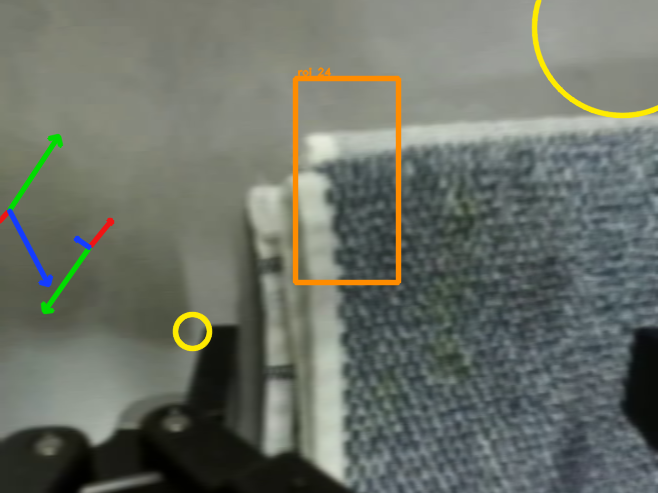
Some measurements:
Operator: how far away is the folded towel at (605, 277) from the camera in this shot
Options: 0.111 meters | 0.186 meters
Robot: 0.186 meters
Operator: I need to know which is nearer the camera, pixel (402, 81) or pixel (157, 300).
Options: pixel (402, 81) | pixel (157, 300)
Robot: pixel (157, 300)
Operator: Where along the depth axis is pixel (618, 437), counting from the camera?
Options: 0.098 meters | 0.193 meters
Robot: 0.193 meters
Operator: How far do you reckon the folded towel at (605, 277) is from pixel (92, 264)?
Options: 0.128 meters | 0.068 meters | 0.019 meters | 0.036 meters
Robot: 0.128 meters
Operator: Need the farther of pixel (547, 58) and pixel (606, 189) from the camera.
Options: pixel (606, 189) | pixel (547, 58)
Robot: pixel (547, 58)
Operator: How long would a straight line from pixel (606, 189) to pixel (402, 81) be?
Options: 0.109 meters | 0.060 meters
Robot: 0.060 meters
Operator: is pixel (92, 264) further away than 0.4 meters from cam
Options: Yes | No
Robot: No
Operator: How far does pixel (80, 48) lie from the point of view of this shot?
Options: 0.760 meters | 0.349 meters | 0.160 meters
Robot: 0.160 meters
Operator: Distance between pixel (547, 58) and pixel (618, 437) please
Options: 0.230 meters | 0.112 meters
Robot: 0.112 meters
